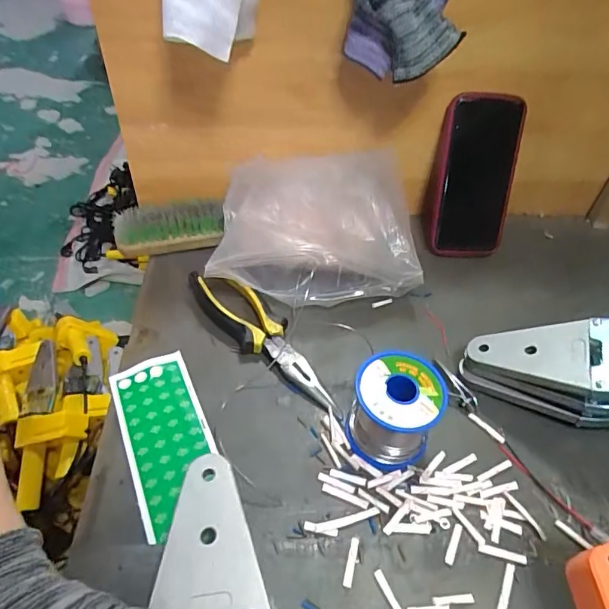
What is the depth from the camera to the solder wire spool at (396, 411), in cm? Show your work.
Opposite edges: (392, 350), (392, 470)
Real size parallel to the image plane: about 9.1 cm
Size in pixels = 470 - 350 = 120 px
Focal length: about 470 px
Depth = focal length * real size / size in pixels = 470 * 9.1 / 120 = 35.6 cm
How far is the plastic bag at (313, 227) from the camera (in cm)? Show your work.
Opposite edges: (203, 272), (422, 271)
Real size parallel to the image plane: about 22.5 cm
Size in pixels = sqrt((422 - 203)^2 + (272 - 271)^2) = 219 px
Depth = focal length * real size / size in pixels = 470 * 22.5 / 219 = 48.3 cm
